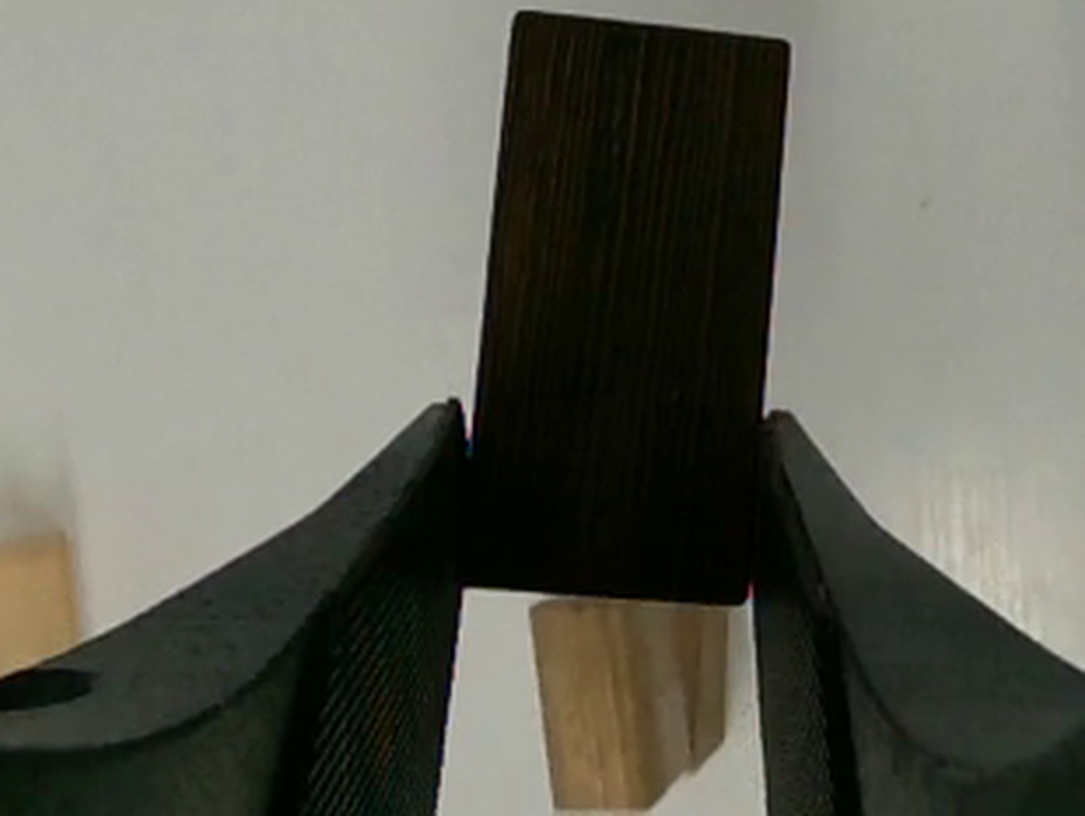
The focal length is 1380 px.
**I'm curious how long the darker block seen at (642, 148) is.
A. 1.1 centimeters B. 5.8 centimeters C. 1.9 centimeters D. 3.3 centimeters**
B. 5.8 centimeters

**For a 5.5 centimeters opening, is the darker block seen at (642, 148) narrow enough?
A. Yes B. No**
A. Yes

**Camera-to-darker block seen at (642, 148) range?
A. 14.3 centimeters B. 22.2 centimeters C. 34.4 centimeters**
A. 14.3 centimeters

